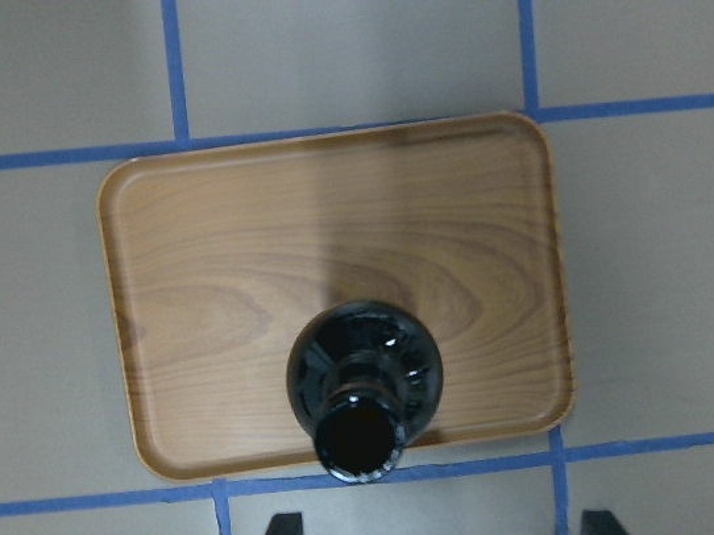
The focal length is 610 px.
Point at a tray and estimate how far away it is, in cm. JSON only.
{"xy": [428, 218], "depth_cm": 42.5}
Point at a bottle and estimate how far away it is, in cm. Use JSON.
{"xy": [352, 407], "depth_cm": 22.1}
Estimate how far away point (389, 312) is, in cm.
29.4
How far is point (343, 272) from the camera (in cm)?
42.7
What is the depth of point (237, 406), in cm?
43.1
